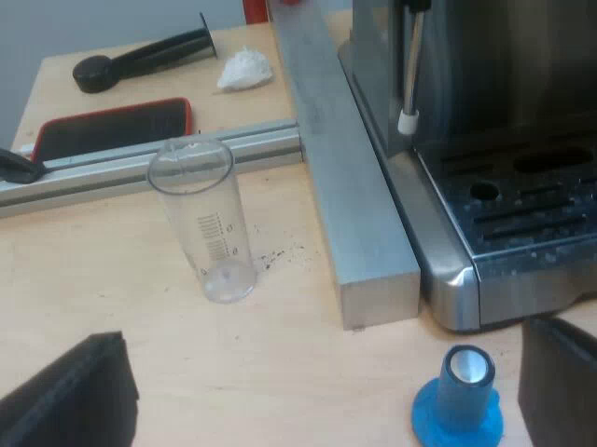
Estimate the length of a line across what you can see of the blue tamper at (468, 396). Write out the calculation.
Physical size ≈ 4.5 cm
Edges: (416, 396), (498, 396)
Size in pixels = 498 - 416 = 82 px
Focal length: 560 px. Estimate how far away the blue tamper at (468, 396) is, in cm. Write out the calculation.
Depth = focal length * physical size / size in pixels = 560 * 4.5 / 82 = 30.7 cm
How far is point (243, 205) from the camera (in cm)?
47.5
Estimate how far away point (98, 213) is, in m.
0.486
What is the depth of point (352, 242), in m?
0.365
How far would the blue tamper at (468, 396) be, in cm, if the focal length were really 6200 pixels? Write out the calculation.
Depth = focal length * physical size / size in pixels = 6200 * 4.5 / 82 = 340.2 cm
